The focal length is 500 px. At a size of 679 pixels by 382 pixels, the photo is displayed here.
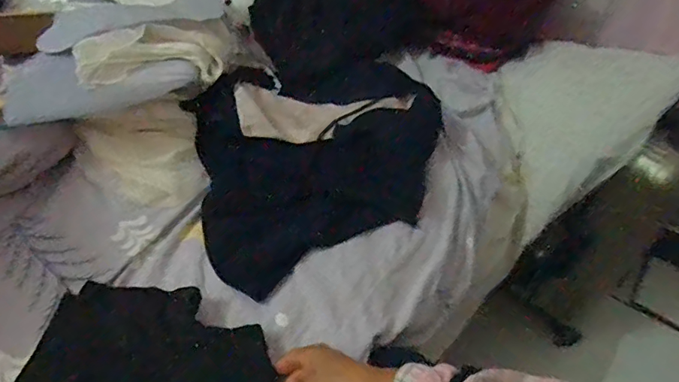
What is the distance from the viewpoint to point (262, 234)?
2.159ft

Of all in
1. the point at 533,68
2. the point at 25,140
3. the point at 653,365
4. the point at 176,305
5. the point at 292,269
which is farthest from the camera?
the point at 653,365

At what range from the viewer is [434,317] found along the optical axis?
0.677 metres

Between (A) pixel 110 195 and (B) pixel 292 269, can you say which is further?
(A) pixel 110 195

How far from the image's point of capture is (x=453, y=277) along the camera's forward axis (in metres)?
0.710

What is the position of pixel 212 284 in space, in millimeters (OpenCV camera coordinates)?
(-159, 117, 628)

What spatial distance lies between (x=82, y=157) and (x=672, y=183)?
923mm

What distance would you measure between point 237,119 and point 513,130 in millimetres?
472

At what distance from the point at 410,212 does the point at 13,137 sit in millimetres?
554

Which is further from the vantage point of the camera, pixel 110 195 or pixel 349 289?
pixel 110 195

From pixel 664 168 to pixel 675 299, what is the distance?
578 mm

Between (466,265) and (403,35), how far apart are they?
0.528 m

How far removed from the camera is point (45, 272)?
2.095 ft

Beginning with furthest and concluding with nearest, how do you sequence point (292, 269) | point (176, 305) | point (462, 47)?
1. point (462, 47)
2. point (292, 269)
3. point (176, 305)

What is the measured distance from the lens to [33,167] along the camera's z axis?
2.302 feet

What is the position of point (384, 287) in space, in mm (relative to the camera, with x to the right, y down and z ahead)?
(59, 127, 658)

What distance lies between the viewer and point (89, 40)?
69.6 cm

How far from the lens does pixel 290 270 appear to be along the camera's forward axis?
63.3 cm

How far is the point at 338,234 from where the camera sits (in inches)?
26.21

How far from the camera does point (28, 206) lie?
0.688 meters

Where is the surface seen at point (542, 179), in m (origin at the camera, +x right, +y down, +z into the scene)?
(0.357, -0.020, 0.882)

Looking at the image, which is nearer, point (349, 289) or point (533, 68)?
point (349, 289)

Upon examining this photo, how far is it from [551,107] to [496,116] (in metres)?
0.091
